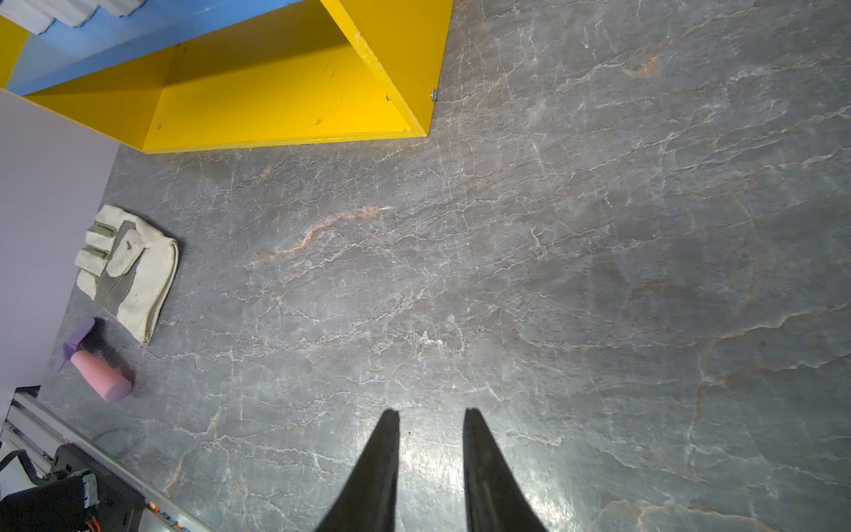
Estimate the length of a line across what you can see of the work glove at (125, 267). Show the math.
Physical size: about 13.1 cm
Edge pixels: (107, 312), (144, 221)
Size in the image = sqrt((144 - 107)^2 + (312 - 221)^2) = 98 px
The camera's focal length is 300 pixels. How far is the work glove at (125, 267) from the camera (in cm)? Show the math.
Depth = focal length * physical size / size in the image = 300 * 13.1 / 98 = 40.1 cm
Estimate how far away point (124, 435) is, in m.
0.355
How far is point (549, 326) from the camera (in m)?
0.205
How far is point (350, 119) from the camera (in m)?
0.304
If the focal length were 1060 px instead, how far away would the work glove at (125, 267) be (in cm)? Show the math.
Depth = focal length * physical size / size in the image = 1060 * 13.1 / 98 = 141.7 cm
